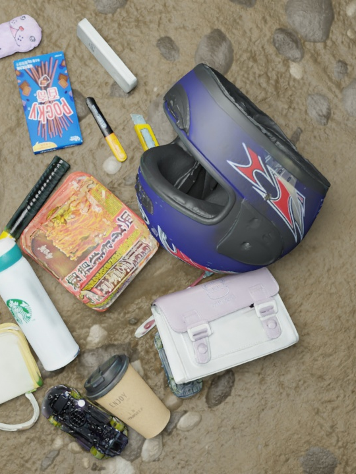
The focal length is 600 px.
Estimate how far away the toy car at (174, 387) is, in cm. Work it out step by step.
Opposite edges: (153, 341), (200, 391)
Real size across the view ≈ 11.5 cm
Apparent size = √((200 − 153)² + (391 − 341)²) = 69 px
Distance from the camera = focal length × real size ÷ apparent size = 600 × 11.5 ÷ 69 = 100.0 cm
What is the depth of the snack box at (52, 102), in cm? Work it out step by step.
Opposite edges: (37, 55), (58, 149)
Real size across the view ≈ 16.0 cm
Apparent size = √((58 − 37)² + (149 − 55)²) = 96 px
Distance from the camera = focal length × real size ÷ apparent size = 600 × 16.0 ÷ 96 = 100.0 cm
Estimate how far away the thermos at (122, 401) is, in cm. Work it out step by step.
Opposite edges: (99, 365), (154, 436)
Real size across the view ≈ 14.7 cm
Apparent size = √((154 − 99)² + (436 − 365)²) = 90 px
Distance from the camera = focal length × real size ÷ apparent size = 600 × 14.7 ÷ 90 = 98.0 cm
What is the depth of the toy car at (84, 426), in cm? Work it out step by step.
Opposite edges: (45, 394), (124, 448)
Real size across the view ≈ 15.9 cm
Apparent size = √((124 − 45)² + (448 − 394)²) = 96 px
Distance from the camera = focal length × real size ÷ apparent size = 600 × 15.9 ÷ 96 = 99.4 cm
